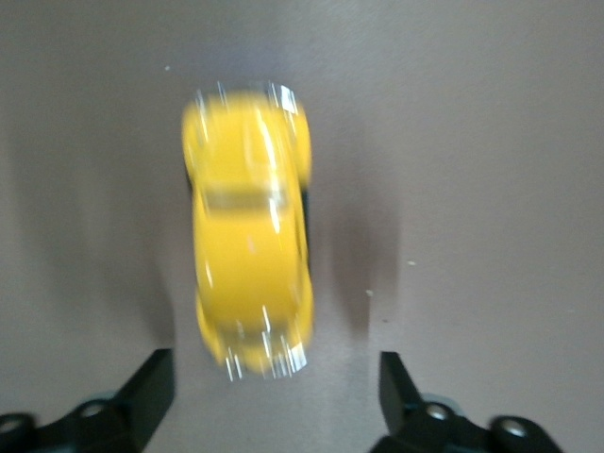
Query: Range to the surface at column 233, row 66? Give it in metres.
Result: about 0.145 metres
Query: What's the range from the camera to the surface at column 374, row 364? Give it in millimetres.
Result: about 168 millimetres
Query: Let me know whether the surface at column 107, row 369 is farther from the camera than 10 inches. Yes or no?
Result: no
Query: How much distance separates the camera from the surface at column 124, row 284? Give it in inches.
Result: about 6.1 inches
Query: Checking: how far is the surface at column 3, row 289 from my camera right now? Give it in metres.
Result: about 0.151 metres
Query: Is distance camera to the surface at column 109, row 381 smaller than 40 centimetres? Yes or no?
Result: yes
